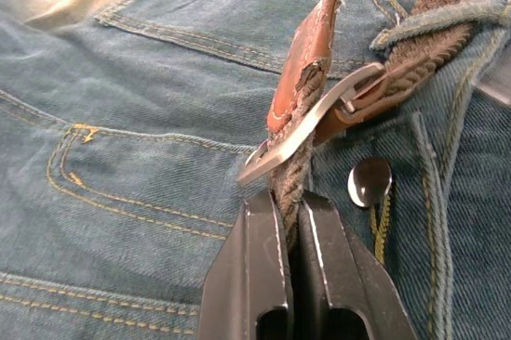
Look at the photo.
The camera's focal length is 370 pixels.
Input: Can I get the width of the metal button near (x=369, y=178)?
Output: 0.5 in
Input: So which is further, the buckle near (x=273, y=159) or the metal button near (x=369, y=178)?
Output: the metal button
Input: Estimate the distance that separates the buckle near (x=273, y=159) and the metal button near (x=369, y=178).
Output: 1.5 in
